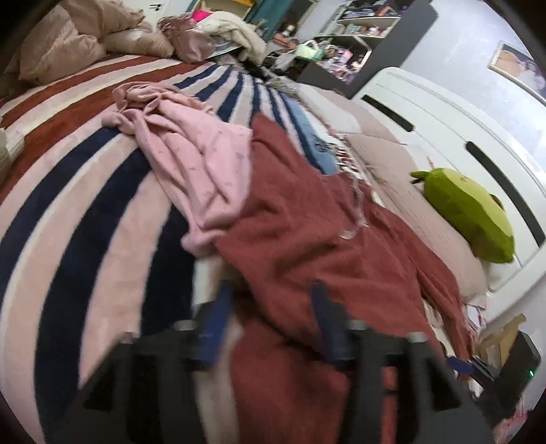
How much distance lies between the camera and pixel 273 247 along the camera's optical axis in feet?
0.450

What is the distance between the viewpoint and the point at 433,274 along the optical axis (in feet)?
0.911

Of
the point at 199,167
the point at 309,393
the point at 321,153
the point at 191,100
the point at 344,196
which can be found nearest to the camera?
the point at 309,393

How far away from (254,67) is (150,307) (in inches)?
76.71

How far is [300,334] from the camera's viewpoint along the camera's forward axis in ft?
0.411

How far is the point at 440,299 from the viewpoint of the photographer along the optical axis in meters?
0.252

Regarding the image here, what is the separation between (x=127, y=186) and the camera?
0.148 metres

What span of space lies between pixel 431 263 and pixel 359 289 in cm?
23.1

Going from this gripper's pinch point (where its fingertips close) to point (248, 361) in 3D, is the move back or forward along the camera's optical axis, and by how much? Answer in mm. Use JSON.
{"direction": "back", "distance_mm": 21}

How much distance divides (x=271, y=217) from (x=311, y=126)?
2.056 feet

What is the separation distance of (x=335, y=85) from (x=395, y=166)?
102.9 cm

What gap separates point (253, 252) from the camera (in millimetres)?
133

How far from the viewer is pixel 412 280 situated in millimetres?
242

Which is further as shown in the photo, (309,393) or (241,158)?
(241,158)

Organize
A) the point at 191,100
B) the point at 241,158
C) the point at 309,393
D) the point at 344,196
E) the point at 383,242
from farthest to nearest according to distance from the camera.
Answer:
1. the point at 344,196
2. the point at 383,242
3. the point at 191,100
4. the point at 241,158
5. the point at 309,393

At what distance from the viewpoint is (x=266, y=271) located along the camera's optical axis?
131 mm

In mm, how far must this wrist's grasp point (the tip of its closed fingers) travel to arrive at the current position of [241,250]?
30

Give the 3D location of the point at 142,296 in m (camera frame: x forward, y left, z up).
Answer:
(0.106, 0.079, -0.040)

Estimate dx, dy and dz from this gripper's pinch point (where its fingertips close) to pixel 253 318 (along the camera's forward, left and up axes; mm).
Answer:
(0, 12, -23)

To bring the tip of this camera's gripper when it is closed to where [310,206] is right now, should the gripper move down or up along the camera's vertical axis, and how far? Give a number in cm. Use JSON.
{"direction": "up", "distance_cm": 5.5}

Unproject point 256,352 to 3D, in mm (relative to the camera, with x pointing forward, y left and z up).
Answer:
(114, 10, -75)

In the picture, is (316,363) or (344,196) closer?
(316,363)

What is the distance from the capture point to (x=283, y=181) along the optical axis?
0.171m

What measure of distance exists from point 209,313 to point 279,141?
0.177 metres

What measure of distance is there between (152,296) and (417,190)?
62.0 cm

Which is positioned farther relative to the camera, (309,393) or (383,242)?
(383,242)

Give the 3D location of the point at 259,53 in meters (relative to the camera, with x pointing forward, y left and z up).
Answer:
(1.274, 0.105, 1.475)
